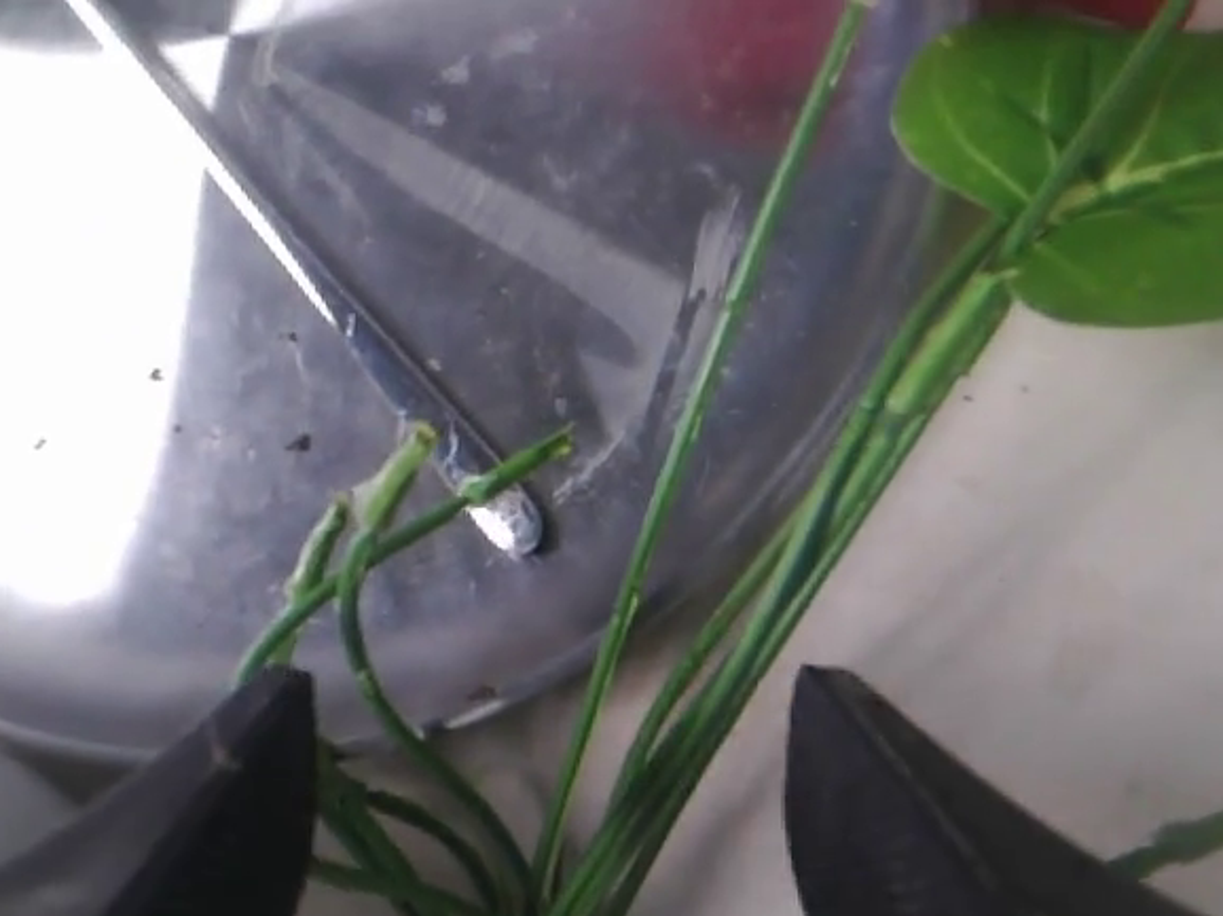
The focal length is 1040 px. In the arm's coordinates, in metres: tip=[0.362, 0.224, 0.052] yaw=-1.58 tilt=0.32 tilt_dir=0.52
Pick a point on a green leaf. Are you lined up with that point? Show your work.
Green leaf: at (1139, 244)
Spot straight below the gripper: (616, 605)
Gap right in the image ≈ 0.071 m
Gap up in the image ≈ 0.062 m
Image right, in the arm's axes = (cos(yaw), sin(yaw)) = (cos(-1.58), sin(-1.58)) = (-0.009, -1.000)
Image up, in the arm's axes = (-sin(yaw), cos(yaw)) = (1.000, -0.009)
Move = gap right * image right + gap up * image up = 0.071 * (-0.009, -1.000) + 0.062 * (1.000, -0.009) = (0.061, -0.072) m
New position = tip + move = (0.362, 0.224) + (0.061, -0.072) = (0.423, 0.152) m
Distance to move = sqrt(0.061^2 + (-0.072)^2) = 0.094 m
Lined up (within 0.02 m)? 0.094 >= 0.02, so no
